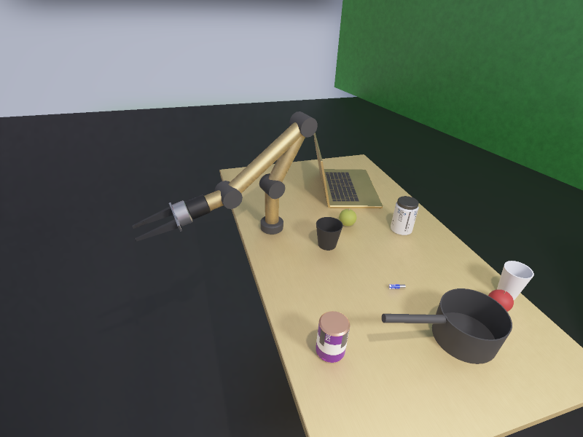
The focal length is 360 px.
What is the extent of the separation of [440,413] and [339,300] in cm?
37.6

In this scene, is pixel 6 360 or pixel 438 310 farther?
pixel 6 360

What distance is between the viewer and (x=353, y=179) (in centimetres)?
166.5

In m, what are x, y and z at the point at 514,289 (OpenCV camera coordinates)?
(0.651, 0.207, 1.051)

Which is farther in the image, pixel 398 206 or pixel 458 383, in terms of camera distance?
pixel 398 206

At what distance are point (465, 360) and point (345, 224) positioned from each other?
23.84 inches

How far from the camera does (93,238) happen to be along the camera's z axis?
2.54 m

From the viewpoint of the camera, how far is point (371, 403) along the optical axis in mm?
808

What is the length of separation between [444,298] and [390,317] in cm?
21.8

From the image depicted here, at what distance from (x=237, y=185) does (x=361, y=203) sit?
595 mm

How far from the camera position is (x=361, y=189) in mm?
1593

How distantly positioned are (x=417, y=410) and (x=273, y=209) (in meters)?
0.74

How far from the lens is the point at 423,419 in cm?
78.3

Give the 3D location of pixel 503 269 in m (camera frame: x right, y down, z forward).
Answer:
(0.625, 0.151, 1.060)

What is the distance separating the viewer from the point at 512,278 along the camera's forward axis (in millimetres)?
1034

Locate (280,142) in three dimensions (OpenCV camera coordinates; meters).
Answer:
(-0.033, -0.241, 1.142)

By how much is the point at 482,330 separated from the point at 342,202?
0.70 meters

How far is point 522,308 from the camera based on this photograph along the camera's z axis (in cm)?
105.9

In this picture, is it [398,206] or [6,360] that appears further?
[6,360]

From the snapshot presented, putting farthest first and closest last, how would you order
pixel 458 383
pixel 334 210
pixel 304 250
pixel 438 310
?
pixel 334 210
pixel 304 250
pixel 438 310
pixel 458 383

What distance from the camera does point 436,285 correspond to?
3.687 ft

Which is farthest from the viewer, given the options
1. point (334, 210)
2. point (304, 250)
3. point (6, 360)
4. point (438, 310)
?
point (6, 360)

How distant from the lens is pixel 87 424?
1.51 m
